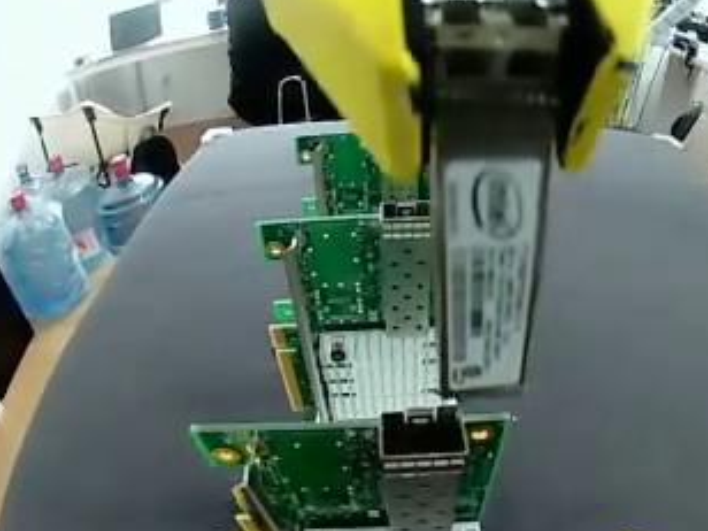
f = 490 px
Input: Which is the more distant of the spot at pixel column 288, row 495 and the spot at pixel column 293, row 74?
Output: the spot at pixel column 293, row 74
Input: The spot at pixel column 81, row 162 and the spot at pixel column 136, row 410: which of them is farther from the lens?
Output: the spot at pixel column 81, row 162
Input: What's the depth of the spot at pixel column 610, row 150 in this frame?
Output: 56.6 cm
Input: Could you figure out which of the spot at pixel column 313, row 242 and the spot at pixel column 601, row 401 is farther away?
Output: the spot at pixel column 601, row 401
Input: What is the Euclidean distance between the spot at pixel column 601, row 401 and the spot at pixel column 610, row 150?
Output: 43.4 cm
